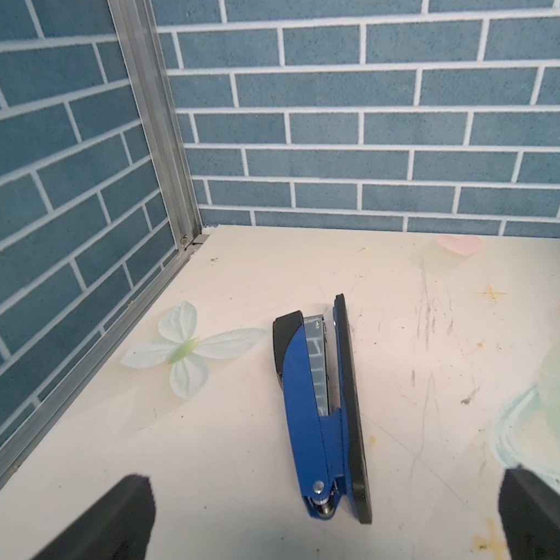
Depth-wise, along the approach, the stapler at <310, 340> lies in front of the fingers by 163 millimetres.
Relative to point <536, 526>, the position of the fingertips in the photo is higher.
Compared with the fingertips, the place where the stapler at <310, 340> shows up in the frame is higher.
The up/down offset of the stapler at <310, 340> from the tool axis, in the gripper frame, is 82 millimetres down.
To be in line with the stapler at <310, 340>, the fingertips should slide 12 millimetres left.
